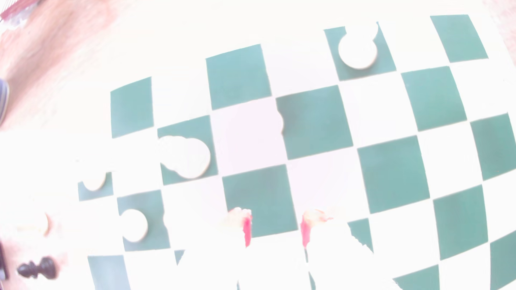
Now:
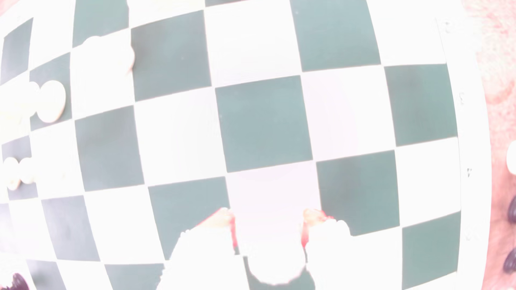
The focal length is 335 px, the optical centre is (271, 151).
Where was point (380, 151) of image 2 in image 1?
[473, 186]
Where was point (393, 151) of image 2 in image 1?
[481, 185]
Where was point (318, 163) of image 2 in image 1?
[434, 201]
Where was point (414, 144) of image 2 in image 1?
[494, 178]
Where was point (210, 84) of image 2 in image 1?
[352, 145]
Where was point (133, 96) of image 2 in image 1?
[285, 155]
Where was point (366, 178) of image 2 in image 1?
[466, 207]
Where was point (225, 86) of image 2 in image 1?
[365, 146]
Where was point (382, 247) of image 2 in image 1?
[478, 260]
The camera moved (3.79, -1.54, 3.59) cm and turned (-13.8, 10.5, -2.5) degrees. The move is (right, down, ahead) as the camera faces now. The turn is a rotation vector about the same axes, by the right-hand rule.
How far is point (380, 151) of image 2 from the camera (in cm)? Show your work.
In image 1: (473, 186)
Lens distortion: too large to triangulate
Depth ≈ 13.9 cm
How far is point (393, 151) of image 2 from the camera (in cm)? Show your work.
In image 1: (481, 185)
Lens distortion: too large to triangulate
Depth ≈ 13.9 cm
